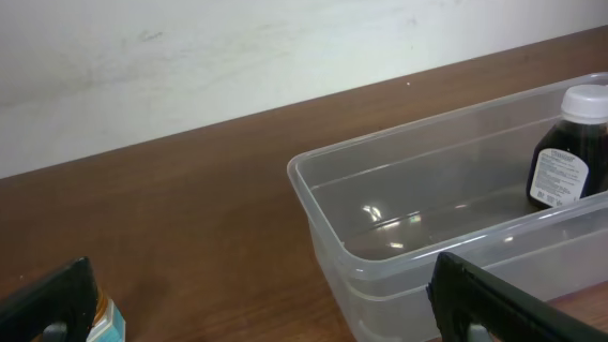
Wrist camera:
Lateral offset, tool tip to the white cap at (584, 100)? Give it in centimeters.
right: 23.9 cm
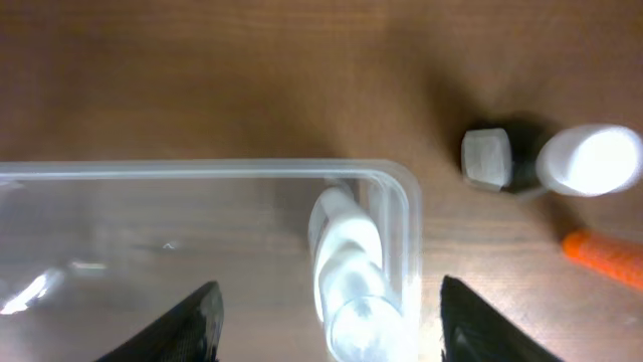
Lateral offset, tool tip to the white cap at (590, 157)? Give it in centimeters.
right: 12.2 cm
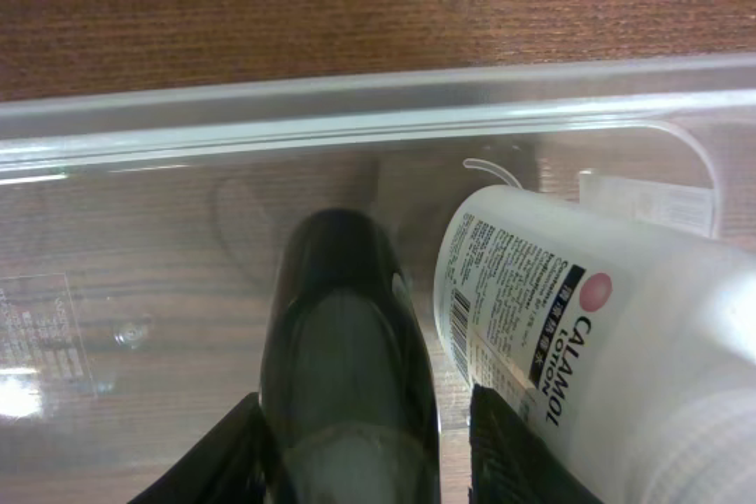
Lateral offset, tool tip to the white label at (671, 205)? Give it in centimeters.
right: 11.2 cm
